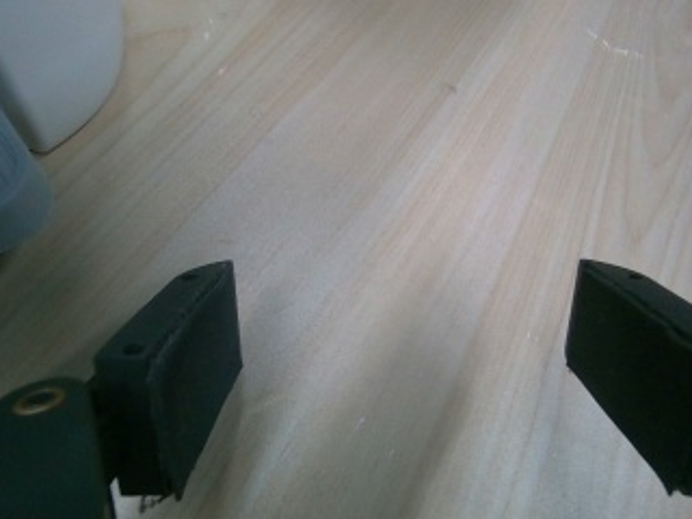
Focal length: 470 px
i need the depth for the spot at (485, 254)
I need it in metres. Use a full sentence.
The z-distance from the camera to the spot at (485, 254) is 0.142 m.
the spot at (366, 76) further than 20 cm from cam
No
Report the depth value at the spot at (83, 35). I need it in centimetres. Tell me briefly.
The depth of the spot at (83, 35) is 11.7 cm.
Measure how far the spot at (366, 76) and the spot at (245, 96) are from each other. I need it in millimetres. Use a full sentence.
In the real scene, the spot at (366, 76) and the spot at (245, 96) are separated by 44 mm, point to point.
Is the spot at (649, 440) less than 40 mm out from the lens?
No
